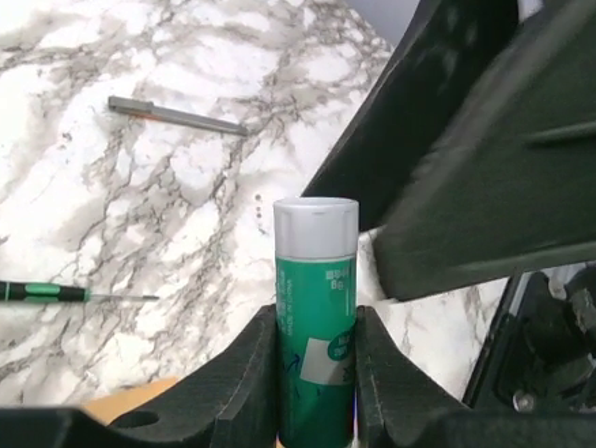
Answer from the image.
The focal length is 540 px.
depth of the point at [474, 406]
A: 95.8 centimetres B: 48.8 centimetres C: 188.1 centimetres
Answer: B: 48.8 centimetres
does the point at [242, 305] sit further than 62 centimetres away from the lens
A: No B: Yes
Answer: A: No
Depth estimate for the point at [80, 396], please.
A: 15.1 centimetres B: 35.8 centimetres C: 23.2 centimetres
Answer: B: 35.8 centimetres
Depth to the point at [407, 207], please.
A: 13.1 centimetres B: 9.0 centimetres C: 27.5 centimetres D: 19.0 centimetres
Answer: B: 9.0 centimetres
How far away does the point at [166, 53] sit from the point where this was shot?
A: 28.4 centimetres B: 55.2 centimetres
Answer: B: 55.2 centimetres
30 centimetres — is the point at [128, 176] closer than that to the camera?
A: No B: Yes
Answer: A: No
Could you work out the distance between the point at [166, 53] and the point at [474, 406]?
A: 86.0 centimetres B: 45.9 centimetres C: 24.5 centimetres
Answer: B: 45.9 centimetres
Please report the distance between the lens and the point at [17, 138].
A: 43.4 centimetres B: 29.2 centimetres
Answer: A: 43.4 centimetres
